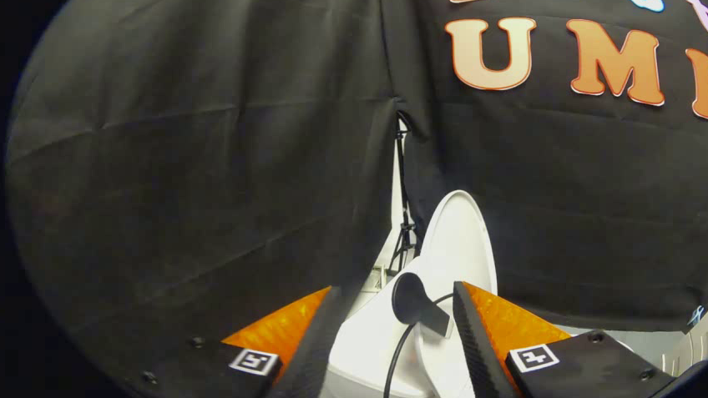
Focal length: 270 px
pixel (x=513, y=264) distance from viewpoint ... 45.4 inches
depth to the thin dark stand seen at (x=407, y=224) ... 60.0 inches
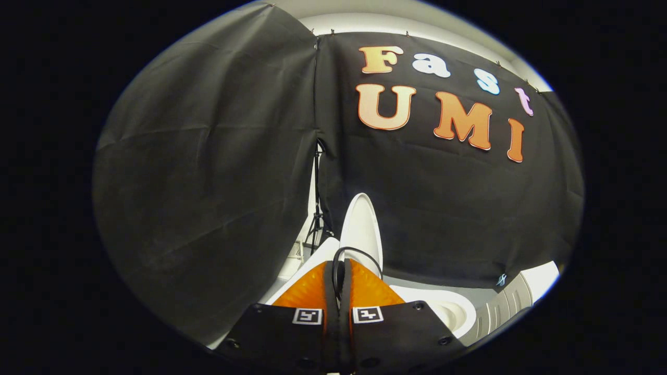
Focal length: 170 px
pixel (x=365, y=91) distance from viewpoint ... 36.4 inches
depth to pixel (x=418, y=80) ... 28.8 inches
